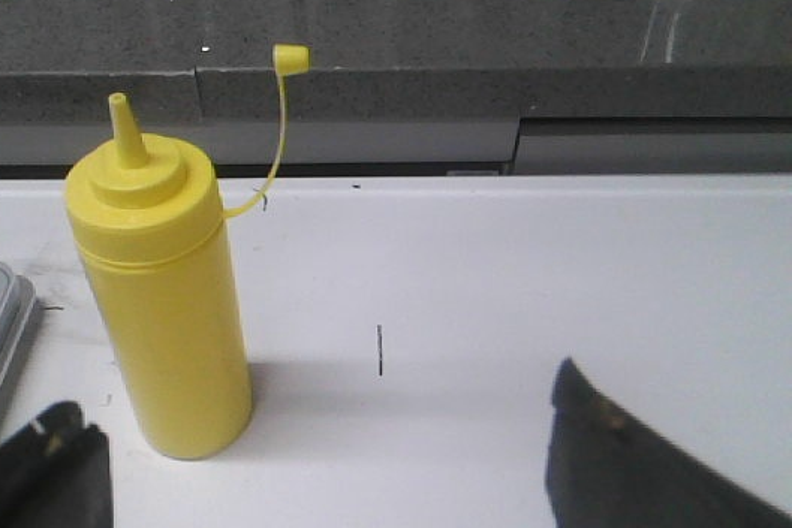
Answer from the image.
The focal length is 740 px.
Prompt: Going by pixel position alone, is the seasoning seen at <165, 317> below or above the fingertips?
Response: In the picture, the seasoning seen at <165, 317> is above the fingertips.

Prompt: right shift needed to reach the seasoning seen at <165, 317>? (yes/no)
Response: no

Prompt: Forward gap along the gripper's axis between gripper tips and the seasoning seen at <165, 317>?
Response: 18.2 cm in the pointing direction.

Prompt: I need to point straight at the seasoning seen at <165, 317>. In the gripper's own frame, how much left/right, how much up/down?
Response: You'd move 6.4 cm left and 6.6 cm down.

